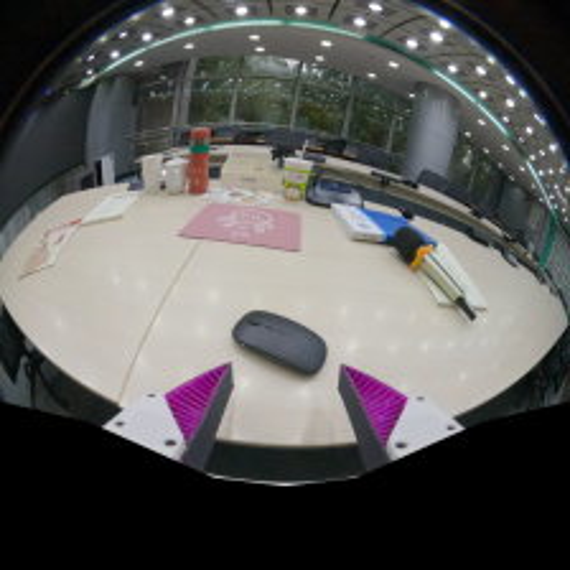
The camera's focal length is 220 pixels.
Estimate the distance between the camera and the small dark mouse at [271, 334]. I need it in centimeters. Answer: 23.6
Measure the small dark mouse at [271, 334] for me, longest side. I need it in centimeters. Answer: 10.3
